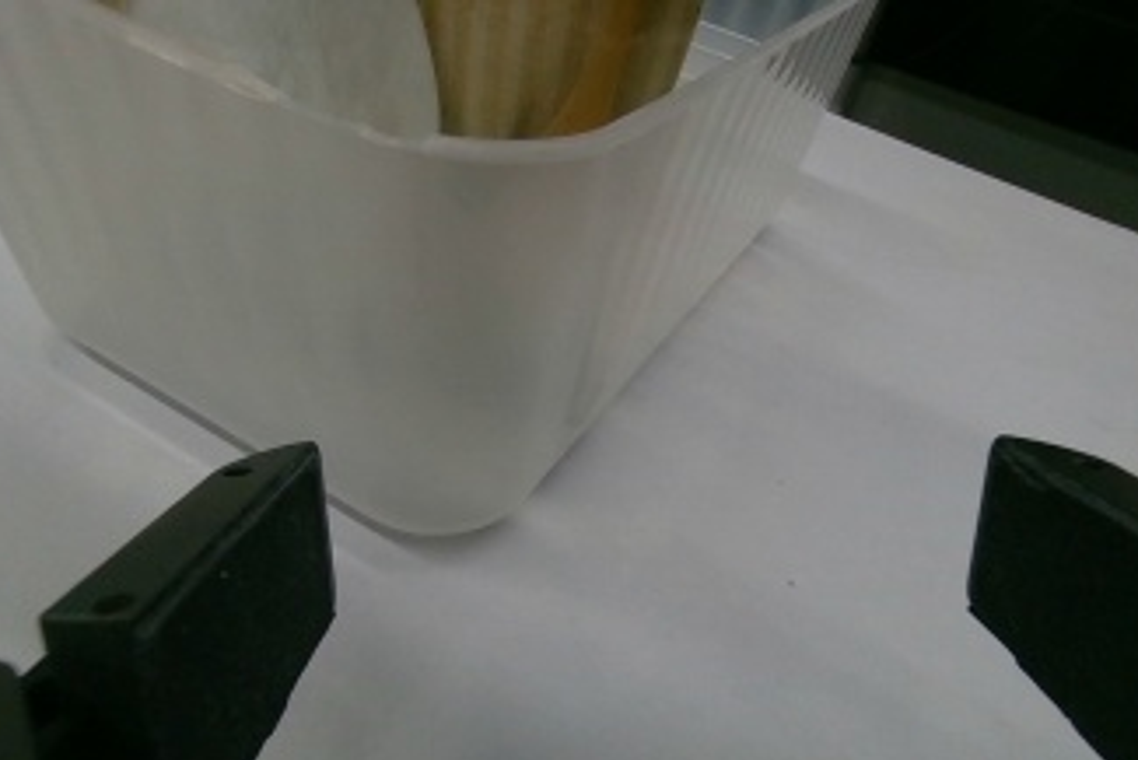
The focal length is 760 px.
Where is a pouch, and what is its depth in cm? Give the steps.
Position in the image: (547, 54)
Edges: (435, 70), (677, 70)
Apparent size = 677 - 435 = 242 px
True size ≈ 4.2 cm
Depth = focal length · true size / apparent size = 760 · 4.2 / 242 = 13.2 cm
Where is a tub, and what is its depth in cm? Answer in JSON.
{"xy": [372, 299], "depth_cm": 11.0}
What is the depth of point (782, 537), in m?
0.18
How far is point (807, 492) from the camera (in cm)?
19.3
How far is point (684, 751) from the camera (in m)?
0.14
